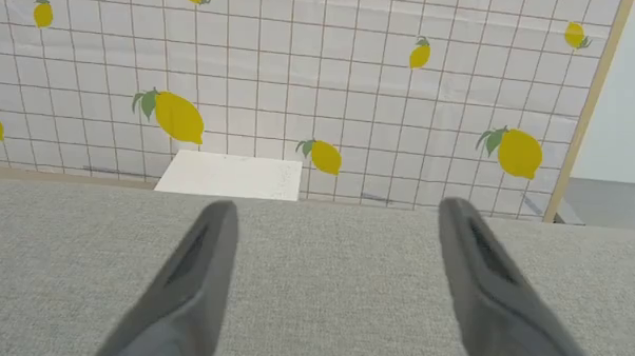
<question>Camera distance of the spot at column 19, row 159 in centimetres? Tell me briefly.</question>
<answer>Somewhere near 95.5 centimeters.</answer>
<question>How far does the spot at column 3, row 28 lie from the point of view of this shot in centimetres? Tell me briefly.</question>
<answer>About 83.0 centimeters.</answer>
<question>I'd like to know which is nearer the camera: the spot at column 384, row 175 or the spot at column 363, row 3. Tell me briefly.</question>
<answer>The spot at column 363, row 3.</answer>
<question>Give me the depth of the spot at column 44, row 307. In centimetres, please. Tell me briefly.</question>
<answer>Roughly 27.8 centimeters.</answer>
